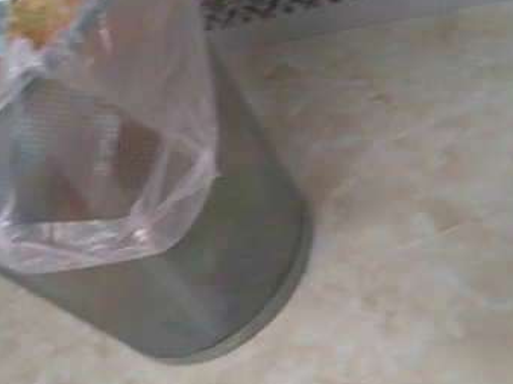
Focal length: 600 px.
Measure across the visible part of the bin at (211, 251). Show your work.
Actual size ≈ 19.8 cm
Opposite edges: (97, 327), (275, 151)
Size in the image = √((275 − 97)² + (327 − 151)²) = 250 px
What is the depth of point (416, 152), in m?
0.510
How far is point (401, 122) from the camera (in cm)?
53.9
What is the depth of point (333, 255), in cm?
49.5
